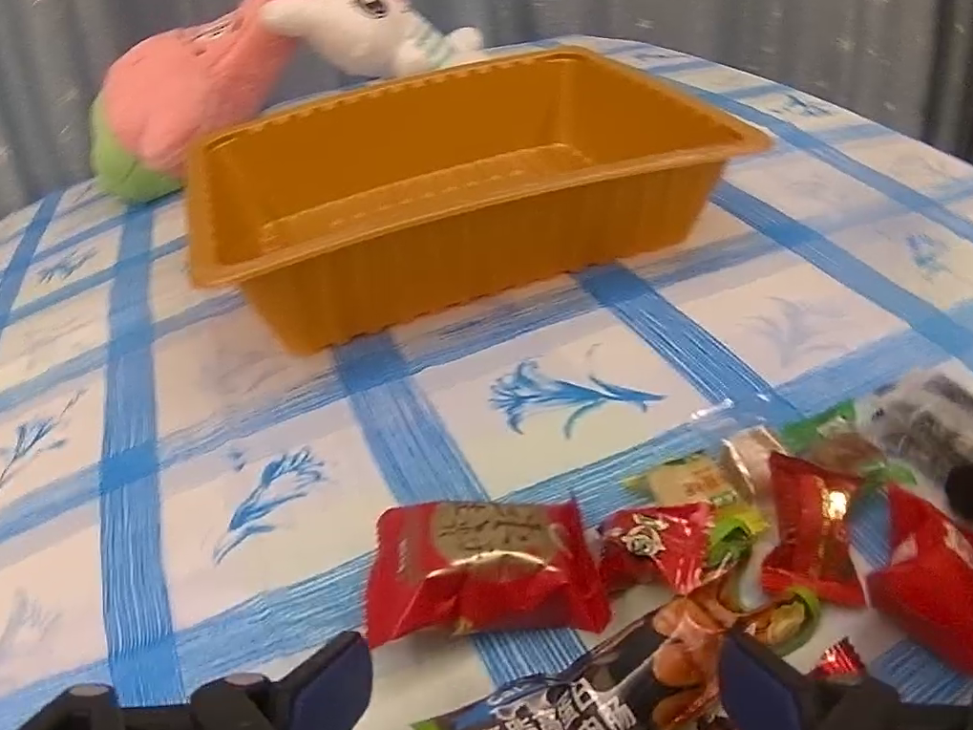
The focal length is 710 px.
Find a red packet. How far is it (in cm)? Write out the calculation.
Pixel: (469, 567)
Endpoints: (370, 576), (593, 561)
Size in pixels = sqrt((593 - 370)^2 + (576 - 561)^2) = 224 px
True size: about 6.3 cm
Distance from the camera = focal length * true size / size in pixels = 710 * 6.3 / 224 = 20.0 cm
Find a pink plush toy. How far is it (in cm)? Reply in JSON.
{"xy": [187, 83], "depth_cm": 42.7}
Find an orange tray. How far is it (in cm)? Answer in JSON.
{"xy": [315, 243], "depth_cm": 25.1}
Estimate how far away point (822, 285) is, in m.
0.32
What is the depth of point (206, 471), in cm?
26.0
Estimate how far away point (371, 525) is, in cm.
23.6
